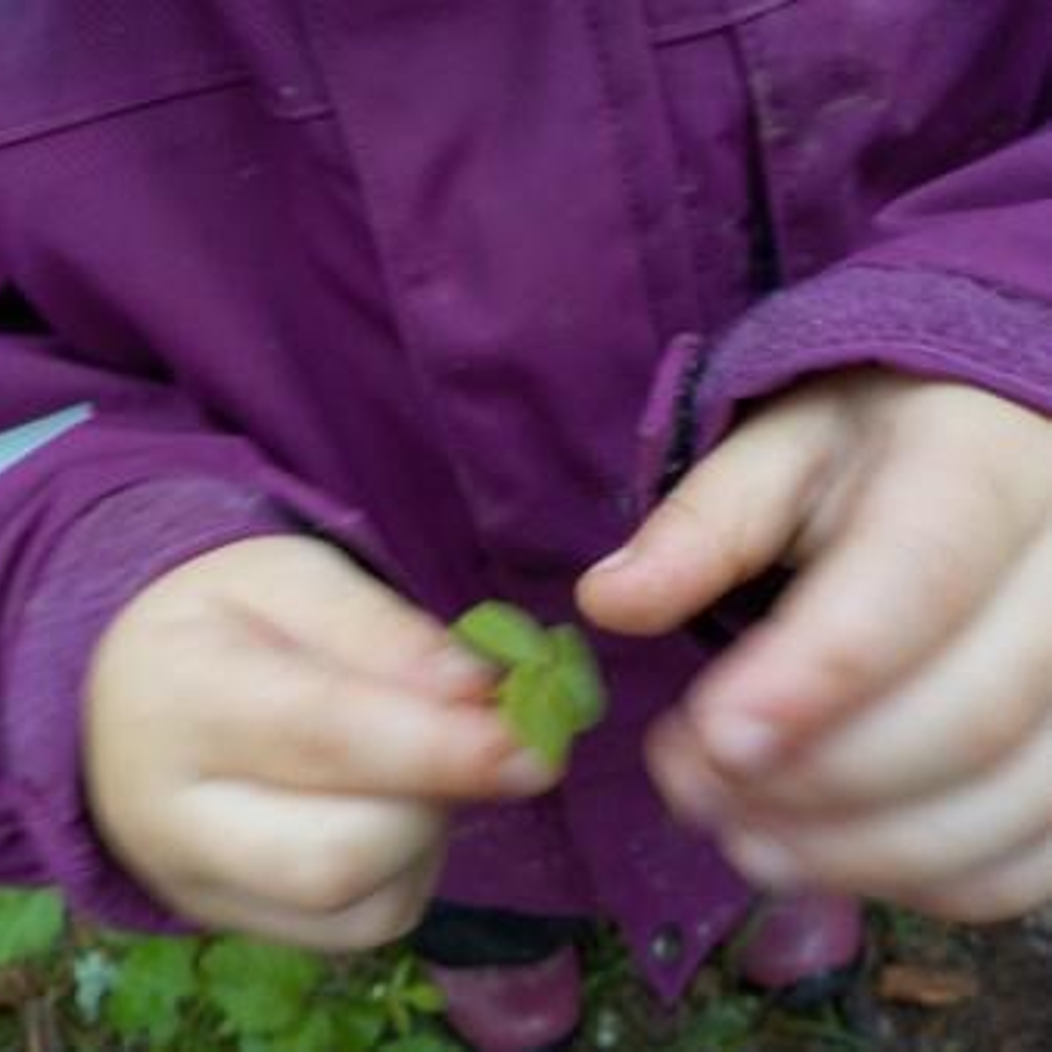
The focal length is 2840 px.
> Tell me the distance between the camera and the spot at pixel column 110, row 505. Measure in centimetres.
93.6 cm
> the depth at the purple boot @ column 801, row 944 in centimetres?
143.3 cm
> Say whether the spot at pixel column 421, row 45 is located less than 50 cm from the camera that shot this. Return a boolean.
False
